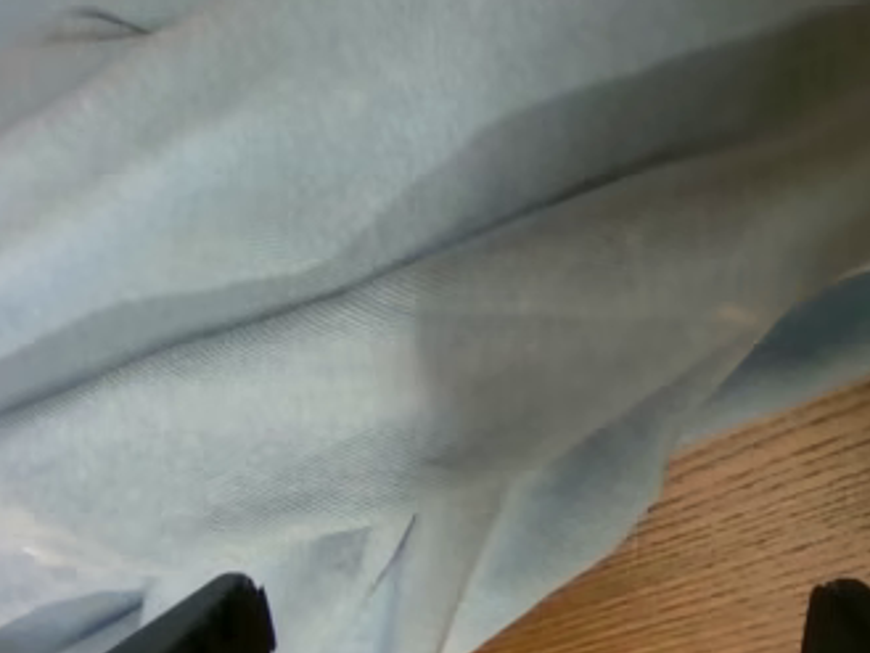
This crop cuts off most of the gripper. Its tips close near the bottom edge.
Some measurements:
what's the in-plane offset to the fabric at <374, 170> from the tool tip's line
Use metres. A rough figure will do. 0.03 meters to the left and 0.03 meters up
